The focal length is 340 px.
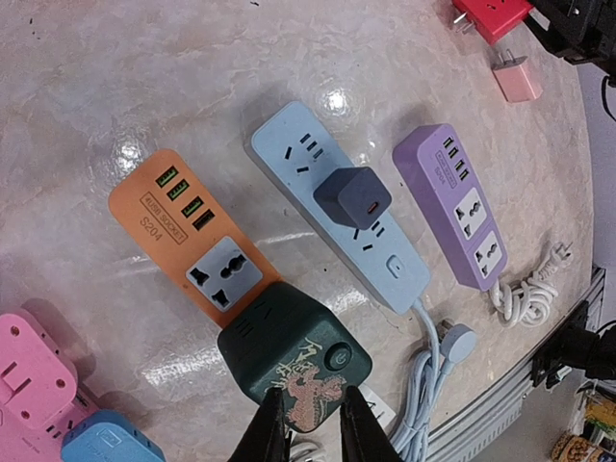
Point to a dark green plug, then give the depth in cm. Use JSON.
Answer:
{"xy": [289, 351], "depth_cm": 14.6}

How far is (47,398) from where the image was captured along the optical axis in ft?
0.457

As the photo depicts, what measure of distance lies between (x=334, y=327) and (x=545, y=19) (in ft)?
1.741

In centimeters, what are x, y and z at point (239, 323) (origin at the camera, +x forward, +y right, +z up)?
(18.0, -3.8, -5.1)

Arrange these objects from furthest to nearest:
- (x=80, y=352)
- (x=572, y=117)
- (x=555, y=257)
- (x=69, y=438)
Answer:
1. (x=572, y=117)
2. (x=555, y=257)
3. (x=80, y=352)
4. (x=69, y=438)

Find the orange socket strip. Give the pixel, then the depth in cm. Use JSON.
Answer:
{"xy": [183, 231], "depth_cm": 17.7}

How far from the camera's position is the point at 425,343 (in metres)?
0.308

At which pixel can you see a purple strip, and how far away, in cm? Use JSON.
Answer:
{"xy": [462, 207], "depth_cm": 26.0}

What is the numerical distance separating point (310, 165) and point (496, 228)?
0.633 feet

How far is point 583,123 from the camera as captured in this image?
416 mm

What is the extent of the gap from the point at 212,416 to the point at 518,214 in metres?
0.377

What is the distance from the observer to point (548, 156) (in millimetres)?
367

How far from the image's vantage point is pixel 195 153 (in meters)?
0.204

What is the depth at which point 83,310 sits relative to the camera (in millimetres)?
185

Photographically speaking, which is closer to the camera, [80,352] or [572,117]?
[80,352]

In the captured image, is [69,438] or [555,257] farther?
[555,257]

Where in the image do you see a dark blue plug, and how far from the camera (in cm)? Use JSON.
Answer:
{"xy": [351, 197], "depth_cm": 18.3}

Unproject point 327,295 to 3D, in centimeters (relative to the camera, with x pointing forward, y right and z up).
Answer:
(25.5, 1.4, -4.8)

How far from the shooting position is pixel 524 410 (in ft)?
1.435

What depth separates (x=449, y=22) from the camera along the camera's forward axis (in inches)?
10.76

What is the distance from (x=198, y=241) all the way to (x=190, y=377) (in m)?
0.110

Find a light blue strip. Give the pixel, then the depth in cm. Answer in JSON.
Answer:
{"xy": [385, 260], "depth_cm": 23.8}
